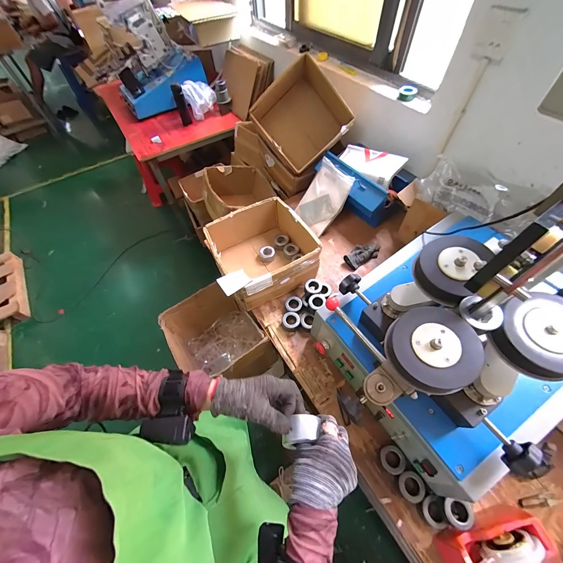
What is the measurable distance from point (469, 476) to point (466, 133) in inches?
36.42

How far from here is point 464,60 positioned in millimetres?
708

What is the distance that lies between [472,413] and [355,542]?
938 mm

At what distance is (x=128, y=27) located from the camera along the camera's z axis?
1430 millimetres

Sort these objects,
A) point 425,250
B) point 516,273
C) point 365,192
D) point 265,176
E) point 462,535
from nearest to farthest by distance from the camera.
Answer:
point 516,273 < point 425,250 < point 462,535 < point 365,192 < point 265,176

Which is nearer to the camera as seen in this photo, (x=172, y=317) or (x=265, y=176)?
(x=172, y=317)

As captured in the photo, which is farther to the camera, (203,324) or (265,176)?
(265,176)

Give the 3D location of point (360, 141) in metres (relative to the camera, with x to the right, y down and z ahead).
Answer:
(0.362, -0.638, 1.155)

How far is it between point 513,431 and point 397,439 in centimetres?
23.4

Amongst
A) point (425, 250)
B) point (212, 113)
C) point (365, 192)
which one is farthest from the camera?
point (212, 113)

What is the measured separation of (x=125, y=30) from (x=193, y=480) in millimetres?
2200

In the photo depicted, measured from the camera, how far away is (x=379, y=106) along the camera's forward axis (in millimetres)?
1045

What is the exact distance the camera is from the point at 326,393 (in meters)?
0.769

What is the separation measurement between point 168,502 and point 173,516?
1.5 cm

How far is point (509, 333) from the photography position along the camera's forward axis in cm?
40.3

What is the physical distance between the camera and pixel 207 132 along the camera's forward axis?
5.112 feet

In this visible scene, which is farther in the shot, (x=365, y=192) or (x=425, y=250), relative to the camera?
(x=365, y=192)

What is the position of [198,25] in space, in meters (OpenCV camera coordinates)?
(-0.464, -1.436, 1.421)

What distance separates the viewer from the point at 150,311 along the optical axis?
168.5 centimetres

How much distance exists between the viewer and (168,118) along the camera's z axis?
5.367 ft

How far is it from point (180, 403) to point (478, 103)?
106.3cm

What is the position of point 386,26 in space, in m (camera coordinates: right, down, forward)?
(0.390, -0.951, 0.944)

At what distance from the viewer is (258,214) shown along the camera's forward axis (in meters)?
1.008
